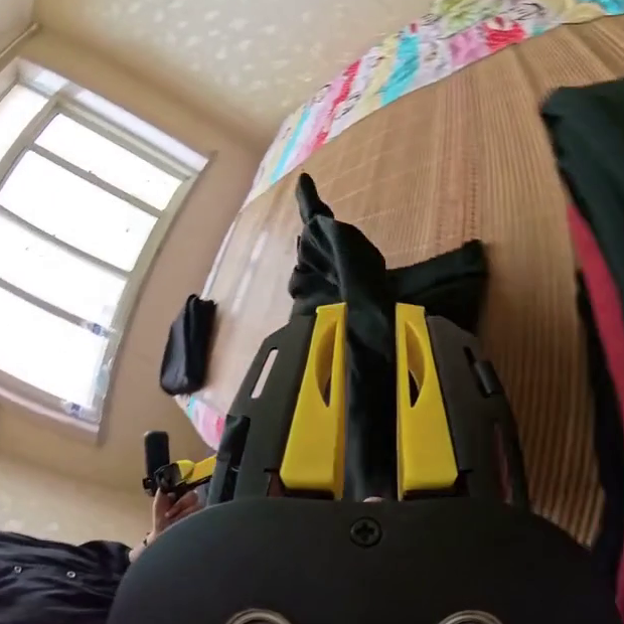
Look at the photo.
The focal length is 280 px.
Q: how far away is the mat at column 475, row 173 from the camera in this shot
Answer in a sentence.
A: It's roughly 0.382 m from the lens.
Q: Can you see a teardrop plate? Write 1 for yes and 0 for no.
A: 0
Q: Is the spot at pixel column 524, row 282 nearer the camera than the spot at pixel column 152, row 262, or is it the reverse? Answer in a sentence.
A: That would be the spot at pixel column 524, row 282.
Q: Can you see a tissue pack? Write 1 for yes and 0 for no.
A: 0
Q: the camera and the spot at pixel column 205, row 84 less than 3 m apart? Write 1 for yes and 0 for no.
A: 1
